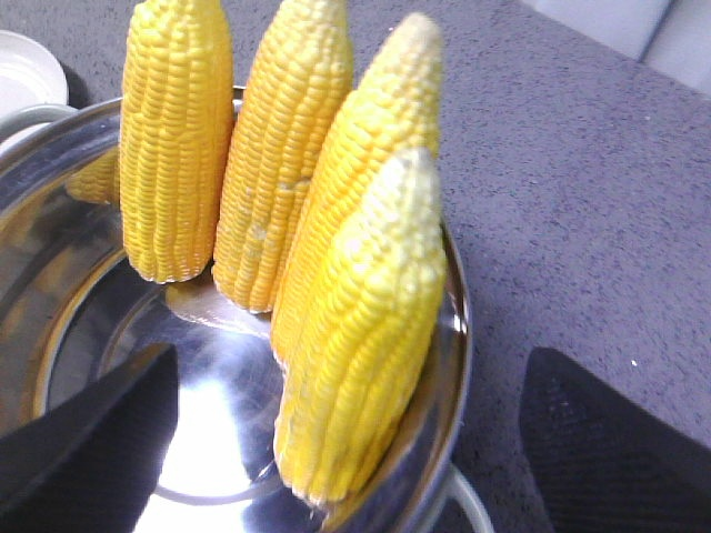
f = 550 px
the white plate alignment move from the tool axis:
left 25.2 centimeters and up 3.9 centimeters
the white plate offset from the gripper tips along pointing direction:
36.4 centimeters
